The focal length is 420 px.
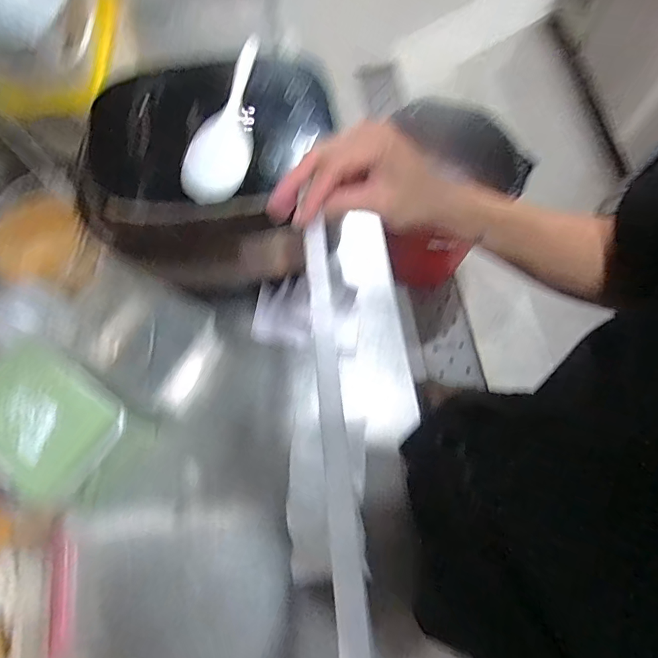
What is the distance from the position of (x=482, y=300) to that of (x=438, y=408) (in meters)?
1.024

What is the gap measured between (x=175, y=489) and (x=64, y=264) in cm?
40.1

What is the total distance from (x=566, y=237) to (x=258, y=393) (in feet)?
1.523

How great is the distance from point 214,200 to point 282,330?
0.248m

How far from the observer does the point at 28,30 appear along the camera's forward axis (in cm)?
62.7

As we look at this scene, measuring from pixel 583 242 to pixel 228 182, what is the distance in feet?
1.224

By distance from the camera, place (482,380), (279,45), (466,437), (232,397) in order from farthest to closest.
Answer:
(279,45)
(482,380)
(232,397)
(466,437)

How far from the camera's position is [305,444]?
629mm

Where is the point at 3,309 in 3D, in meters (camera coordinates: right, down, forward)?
(-0.474, -0.028, 0.618)

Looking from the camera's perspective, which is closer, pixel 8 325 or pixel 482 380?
pixel 8 325

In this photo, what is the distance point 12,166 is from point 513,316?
4.762ft

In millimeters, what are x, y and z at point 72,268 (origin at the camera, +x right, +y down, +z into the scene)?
(-416, -98, 689)

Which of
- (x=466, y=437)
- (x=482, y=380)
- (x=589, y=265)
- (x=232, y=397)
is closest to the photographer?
(x=589, y=265)

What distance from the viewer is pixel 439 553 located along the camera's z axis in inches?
21.89

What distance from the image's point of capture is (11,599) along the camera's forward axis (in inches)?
20.94

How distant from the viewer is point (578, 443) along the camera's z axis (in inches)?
20.97

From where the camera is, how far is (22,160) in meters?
0.750

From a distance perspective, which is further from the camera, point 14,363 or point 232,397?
point 232,397

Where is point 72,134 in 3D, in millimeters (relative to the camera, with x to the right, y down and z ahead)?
(-461, -349, 763)

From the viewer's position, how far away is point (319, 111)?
52.8 centimetres

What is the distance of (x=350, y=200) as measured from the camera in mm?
344

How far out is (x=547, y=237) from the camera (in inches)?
15.11

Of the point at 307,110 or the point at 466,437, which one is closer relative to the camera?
the point at 307,110
